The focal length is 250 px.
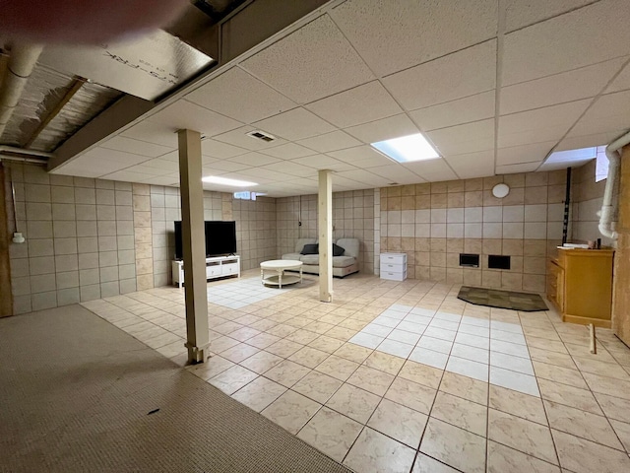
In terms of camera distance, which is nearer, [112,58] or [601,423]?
[112,58]

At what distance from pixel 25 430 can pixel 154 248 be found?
455 cm

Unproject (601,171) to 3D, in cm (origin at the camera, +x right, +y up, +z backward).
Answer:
(414, 93, -360)

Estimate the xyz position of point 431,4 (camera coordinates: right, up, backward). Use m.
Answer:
(0.50, 1.00, -1.08)

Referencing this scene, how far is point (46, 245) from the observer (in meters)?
4.37

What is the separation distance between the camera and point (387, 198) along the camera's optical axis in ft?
21.7

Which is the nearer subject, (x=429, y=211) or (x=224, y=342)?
(x=224, y=342)

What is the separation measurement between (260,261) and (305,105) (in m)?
6.99

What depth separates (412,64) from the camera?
4.82 feet

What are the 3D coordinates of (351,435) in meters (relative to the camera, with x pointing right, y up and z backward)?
(0.25, -1.33, -1.67)

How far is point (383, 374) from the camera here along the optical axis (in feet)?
7.70

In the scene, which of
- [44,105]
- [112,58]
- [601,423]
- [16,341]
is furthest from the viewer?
[16,341]

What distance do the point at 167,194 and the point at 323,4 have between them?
6137 millimetres

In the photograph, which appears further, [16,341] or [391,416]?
[16,341]

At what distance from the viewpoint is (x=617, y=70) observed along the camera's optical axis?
1.54 meters

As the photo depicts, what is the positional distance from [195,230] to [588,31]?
3.02 metres

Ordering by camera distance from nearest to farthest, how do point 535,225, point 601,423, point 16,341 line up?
1. point 601,423
2. point 16,341
3. point 535,225

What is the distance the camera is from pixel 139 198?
18.1 feet

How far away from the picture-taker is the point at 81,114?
8.61 ft

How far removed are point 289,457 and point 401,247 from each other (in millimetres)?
5620

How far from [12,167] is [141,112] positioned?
3.94 m

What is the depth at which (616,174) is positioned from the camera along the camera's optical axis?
9.74ft

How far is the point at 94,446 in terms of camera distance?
162cm
